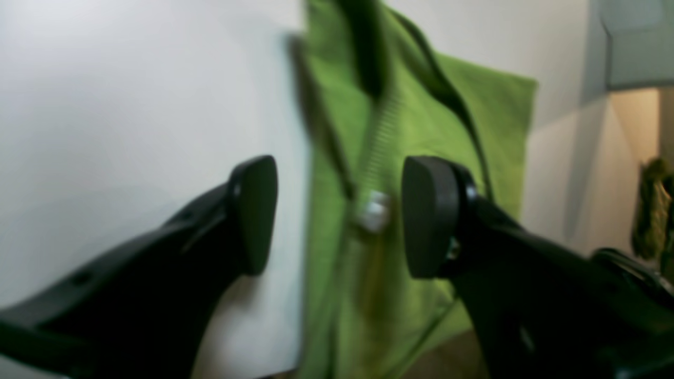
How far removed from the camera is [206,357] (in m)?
0.121

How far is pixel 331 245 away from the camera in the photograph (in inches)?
5.76

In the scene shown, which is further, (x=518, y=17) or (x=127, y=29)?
(x=518, y=17)

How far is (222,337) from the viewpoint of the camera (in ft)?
0.409

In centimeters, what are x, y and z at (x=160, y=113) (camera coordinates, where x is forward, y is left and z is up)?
(11.1, 7.1, 3.1)

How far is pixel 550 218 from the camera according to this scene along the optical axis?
0.346 metres

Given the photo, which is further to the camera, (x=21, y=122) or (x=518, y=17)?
(x=518, y=17)

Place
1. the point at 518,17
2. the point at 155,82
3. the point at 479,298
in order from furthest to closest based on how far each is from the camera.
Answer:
the point at 518,17 > the point at 155,82 > the point at 479,298

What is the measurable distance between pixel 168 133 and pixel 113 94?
0.022 meters

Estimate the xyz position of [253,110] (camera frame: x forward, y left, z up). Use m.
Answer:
(0.132, 0.041, 0.038)

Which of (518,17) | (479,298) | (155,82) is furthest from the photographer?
(518,17)

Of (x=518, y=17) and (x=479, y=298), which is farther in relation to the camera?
(x=518, y=17)

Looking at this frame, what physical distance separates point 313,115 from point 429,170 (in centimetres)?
8.4

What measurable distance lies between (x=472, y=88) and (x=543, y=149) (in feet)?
0.565

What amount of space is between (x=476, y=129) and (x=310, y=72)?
0.438ft

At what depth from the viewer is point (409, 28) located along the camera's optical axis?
0.541ft

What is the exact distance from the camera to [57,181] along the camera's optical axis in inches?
3.72

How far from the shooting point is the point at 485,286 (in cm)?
7.6

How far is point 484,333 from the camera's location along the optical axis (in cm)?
7.8

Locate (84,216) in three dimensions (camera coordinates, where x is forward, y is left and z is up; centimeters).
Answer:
(9.8, 9.0, -0.8)

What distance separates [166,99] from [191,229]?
72 mm

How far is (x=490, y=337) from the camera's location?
0.248ft

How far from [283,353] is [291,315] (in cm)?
1.8
